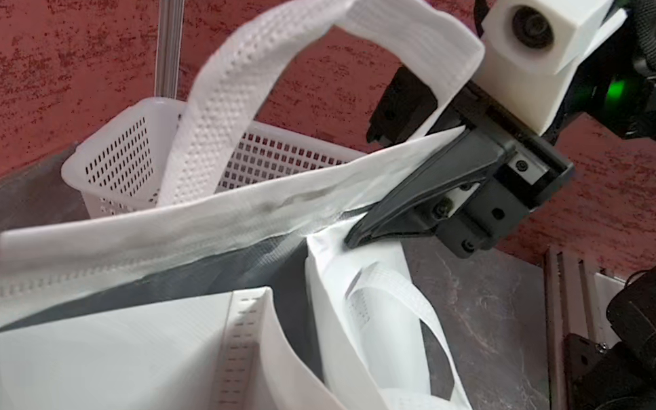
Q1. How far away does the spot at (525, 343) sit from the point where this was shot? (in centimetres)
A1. The depth is 60.9 cm.

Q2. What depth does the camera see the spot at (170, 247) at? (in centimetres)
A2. About 10.4 cm.

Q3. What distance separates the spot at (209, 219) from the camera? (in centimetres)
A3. About 11.0 cm from the camera.

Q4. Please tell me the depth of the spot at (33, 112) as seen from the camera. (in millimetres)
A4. 611 mm.

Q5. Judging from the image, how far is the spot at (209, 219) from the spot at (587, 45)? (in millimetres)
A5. About 183 mm.

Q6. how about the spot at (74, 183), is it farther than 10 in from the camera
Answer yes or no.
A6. Yes.

